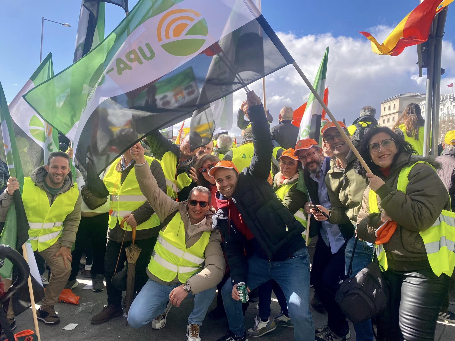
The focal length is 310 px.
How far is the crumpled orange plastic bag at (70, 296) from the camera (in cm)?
420.3
